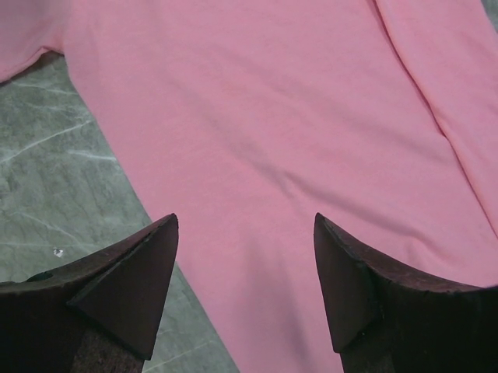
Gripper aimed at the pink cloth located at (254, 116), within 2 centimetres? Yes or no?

No

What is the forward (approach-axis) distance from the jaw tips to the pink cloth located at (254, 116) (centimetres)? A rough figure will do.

About 13 centimetres

